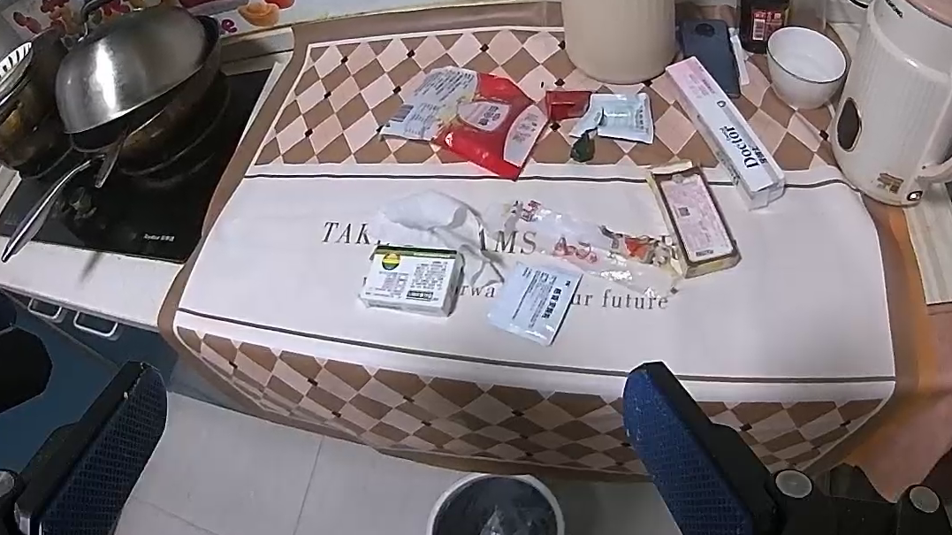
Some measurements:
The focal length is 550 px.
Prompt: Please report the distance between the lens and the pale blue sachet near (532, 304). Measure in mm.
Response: 539

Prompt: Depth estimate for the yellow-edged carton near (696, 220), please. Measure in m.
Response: 0.526

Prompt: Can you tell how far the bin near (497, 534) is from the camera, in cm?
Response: 101.7

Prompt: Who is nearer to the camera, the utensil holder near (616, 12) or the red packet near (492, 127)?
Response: utensil holder

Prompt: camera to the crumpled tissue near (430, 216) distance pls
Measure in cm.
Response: 65.4

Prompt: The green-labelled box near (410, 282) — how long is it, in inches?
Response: 4.4

